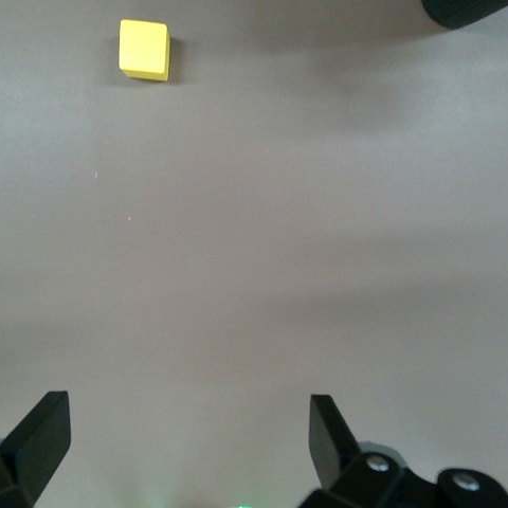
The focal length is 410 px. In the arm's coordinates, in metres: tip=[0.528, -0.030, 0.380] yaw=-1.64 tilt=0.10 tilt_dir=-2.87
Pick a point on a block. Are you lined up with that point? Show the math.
Block: pixel (145, 49)
Going straight down, the gripper lands at: (200, 241)
Error right in the picture ≈ -0.053 m
Error up in the picture ≈ 0.219 m
Picture right, in the arm's axes = (cos(yaw), sin(yaw)) = (cos(-1.64), sin(-1.64)) = (-0.069, -0.998)
Picture up, in the arm's axes = (-sin(yaw), cos(yaw)) = (0.998, -0.069)
Move = error right × picture right + error up × picture up = -0.053 × (-0.069, -0.998) + 0.219 × (0.998, -0.069) = (0.222, 0.038) m
Goal = tip + move = (0.528, -0.030) + (0.222, 0.038) = (0.750, 0.008) m
Length of the move = √(0.222² + 0.038²) = 0.225 m
Lined up (within 0.02 m)? 0.225 ≥ 0.02, so no
